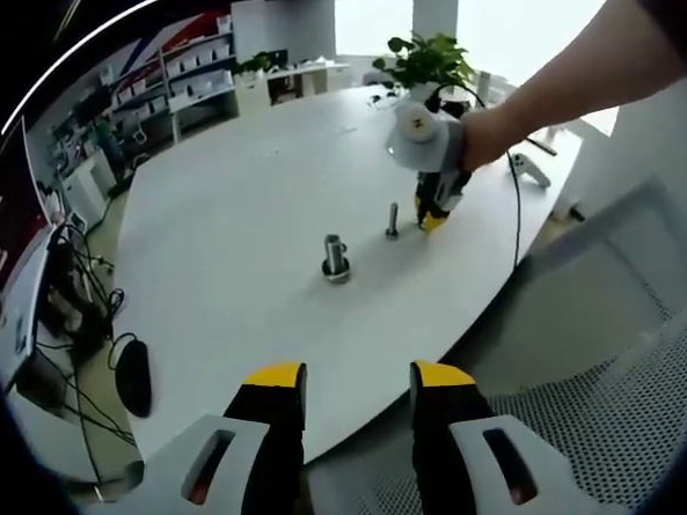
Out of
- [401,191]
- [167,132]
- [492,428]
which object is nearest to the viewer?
[492,428]

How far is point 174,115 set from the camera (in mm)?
2136

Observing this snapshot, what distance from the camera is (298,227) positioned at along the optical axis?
1.303 ft

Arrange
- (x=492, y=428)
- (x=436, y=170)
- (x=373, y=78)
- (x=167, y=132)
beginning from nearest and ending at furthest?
(x=492, y=428)
(x=436, y=170)
(x=373, y=78)
(x=167, y=132)

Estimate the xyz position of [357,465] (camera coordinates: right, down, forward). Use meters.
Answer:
(0.011, 0.205, 0.176)

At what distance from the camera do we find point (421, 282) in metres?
0.31

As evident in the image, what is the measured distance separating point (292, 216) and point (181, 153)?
2.338 feet

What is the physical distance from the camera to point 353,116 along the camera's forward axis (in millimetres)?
782

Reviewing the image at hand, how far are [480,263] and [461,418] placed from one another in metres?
0.32

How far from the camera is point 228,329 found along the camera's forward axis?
0.925 ft

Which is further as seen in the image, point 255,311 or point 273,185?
point 273,185

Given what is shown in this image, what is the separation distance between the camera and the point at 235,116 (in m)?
2.65

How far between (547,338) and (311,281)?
332 mm

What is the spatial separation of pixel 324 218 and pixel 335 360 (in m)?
0.24

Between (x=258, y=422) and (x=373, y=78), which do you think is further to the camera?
(x=373, y=78)

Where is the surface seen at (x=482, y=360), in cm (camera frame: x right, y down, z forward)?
(16.0, 12.1, 23.5)

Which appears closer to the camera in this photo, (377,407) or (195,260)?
(377,407)

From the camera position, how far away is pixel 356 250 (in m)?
0.36

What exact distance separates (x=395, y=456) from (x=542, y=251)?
0.39 meters

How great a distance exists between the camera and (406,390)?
226mm

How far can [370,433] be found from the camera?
20.0 cm

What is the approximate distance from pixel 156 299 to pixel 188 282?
0.07 metres

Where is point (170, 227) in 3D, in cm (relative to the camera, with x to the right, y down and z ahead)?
(-37.3, -6.4, 43.2)
